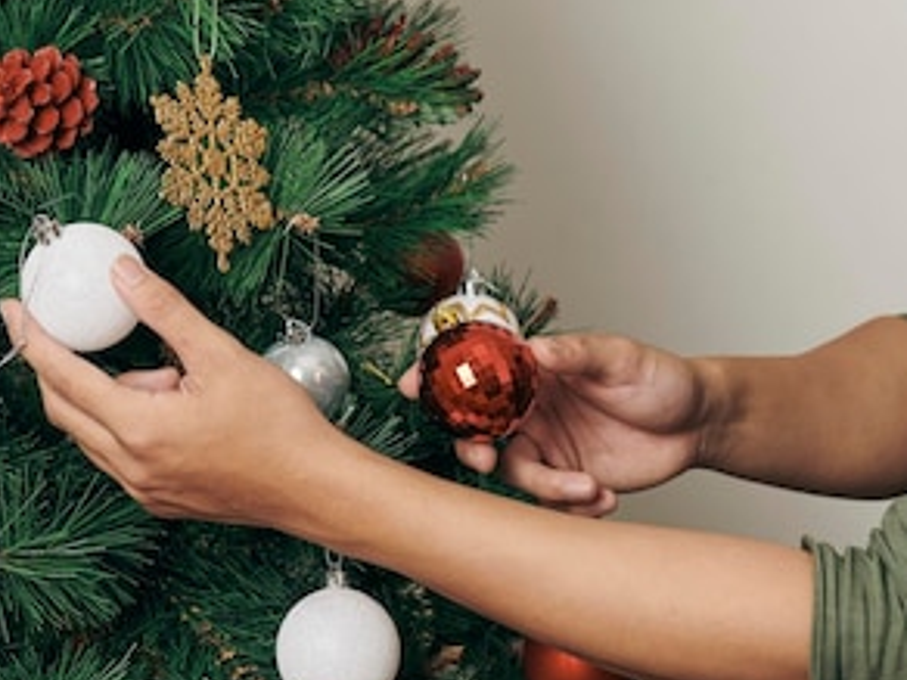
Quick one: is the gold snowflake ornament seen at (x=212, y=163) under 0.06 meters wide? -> yep
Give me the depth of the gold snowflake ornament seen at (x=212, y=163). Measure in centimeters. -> It's about 151.4 centimeters away.
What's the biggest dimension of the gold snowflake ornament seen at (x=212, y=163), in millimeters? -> About 99 millimeters, I think.
